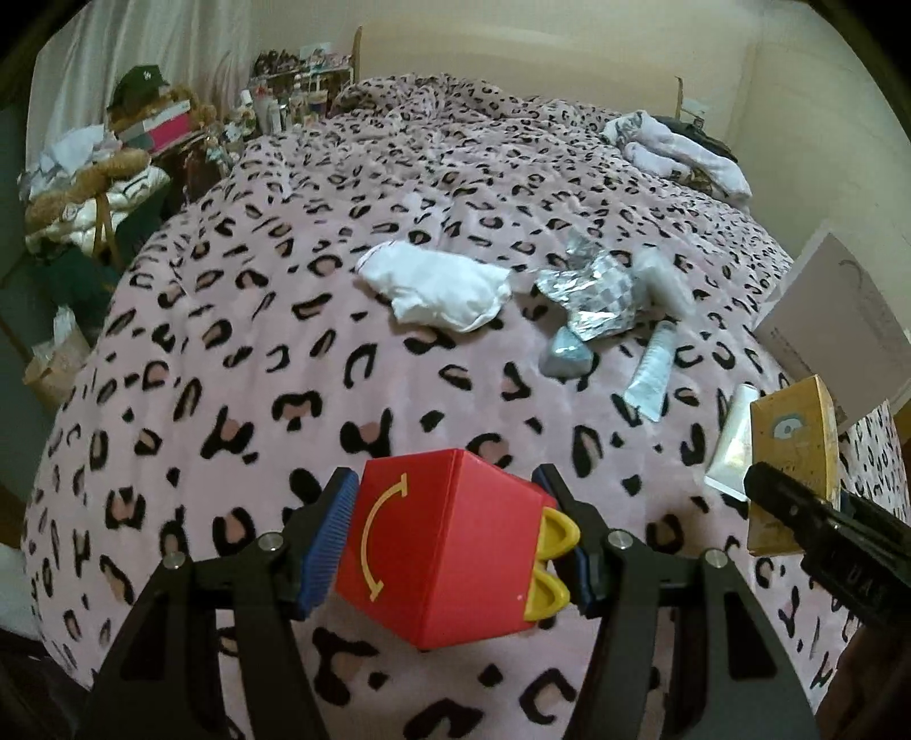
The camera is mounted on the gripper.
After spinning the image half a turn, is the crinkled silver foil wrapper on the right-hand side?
no
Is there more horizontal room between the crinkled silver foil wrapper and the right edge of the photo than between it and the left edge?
no
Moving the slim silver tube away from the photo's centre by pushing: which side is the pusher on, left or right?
left
